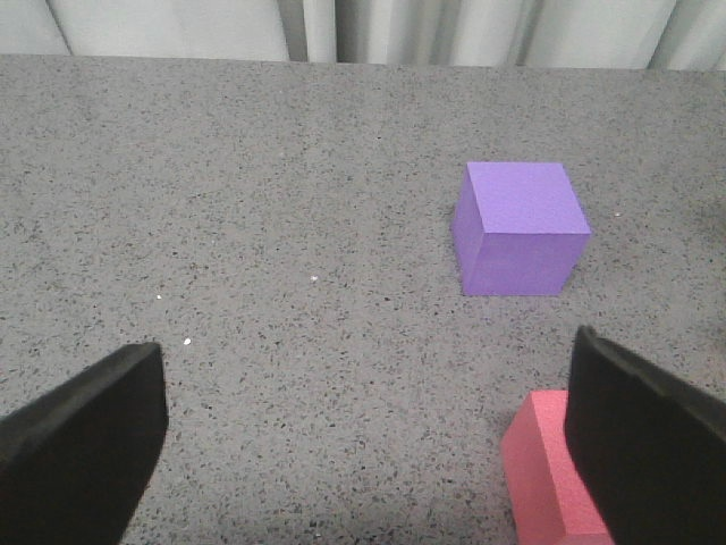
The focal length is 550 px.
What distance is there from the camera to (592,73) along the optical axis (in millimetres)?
540

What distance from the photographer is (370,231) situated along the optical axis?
0.387m

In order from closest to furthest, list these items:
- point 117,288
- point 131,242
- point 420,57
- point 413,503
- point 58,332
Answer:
point 413,503 < point 58,332 < point 117,288 < point 131,242 < point 420,57

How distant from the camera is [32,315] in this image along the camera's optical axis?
1.078 feet

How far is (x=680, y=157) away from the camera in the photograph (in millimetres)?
460

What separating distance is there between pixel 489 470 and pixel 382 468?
0.176ft

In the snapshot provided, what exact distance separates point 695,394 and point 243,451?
24.4 centimetres

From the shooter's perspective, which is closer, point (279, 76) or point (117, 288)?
point (117, 288)

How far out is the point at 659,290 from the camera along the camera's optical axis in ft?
1.197

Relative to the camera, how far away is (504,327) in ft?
1.106

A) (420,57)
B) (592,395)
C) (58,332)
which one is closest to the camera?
(592,395)

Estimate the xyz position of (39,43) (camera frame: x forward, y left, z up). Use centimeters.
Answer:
(50.4, 29.2, 18.3)

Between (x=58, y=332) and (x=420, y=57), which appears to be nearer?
(x=58, y=332)

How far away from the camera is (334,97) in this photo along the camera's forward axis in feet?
1.615

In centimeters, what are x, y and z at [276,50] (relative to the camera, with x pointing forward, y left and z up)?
(52.4, 8.2, 18.4)

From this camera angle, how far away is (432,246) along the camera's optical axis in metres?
0.380

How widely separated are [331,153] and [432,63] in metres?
0.203

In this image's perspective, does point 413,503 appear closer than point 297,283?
Yes

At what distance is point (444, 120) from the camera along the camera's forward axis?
0.477 m

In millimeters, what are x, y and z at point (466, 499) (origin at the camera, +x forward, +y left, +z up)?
(272, -50, -122)

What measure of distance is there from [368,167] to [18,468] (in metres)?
0.380

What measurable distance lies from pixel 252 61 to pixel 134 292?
27.2 centimetres

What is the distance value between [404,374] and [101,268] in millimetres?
201
